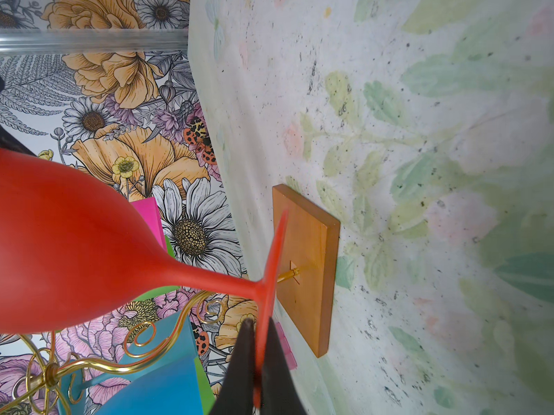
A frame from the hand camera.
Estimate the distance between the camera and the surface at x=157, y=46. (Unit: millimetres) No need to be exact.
about 692 mm
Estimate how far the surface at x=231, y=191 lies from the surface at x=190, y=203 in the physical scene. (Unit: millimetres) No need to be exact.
about 139 mm
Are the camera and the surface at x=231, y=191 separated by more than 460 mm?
yep
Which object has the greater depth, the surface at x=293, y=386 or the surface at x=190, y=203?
the surface at x=190, y=203
